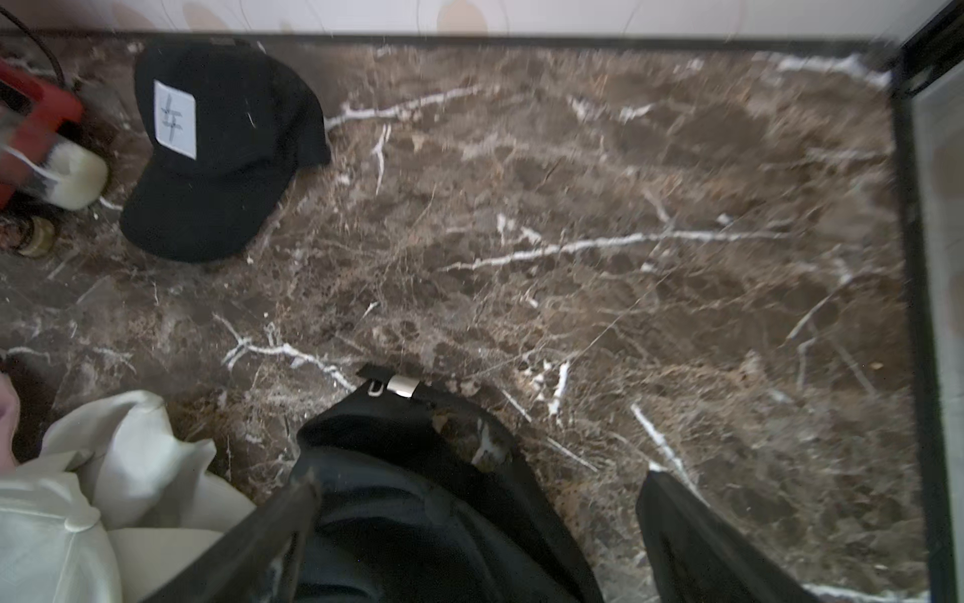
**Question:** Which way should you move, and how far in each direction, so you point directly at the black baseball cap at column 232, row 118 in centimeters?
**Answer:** 22.1 cm left, 8.9 cm up.

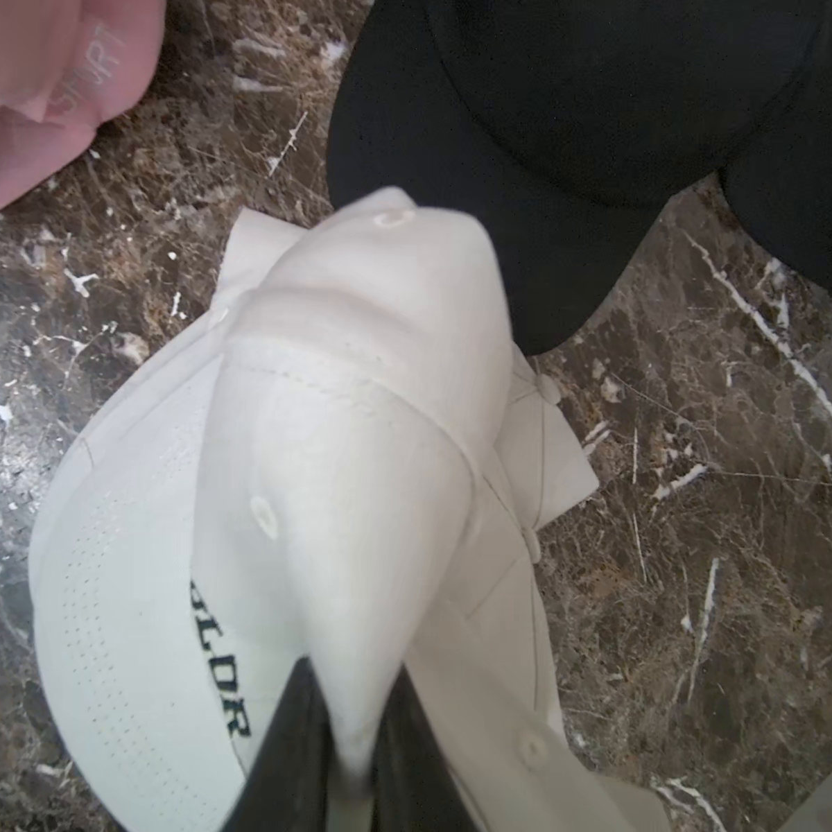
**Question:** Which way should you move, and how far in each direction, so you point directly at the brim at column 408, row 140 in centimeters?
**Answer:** 2.6 cm right, 9.7 cm up.

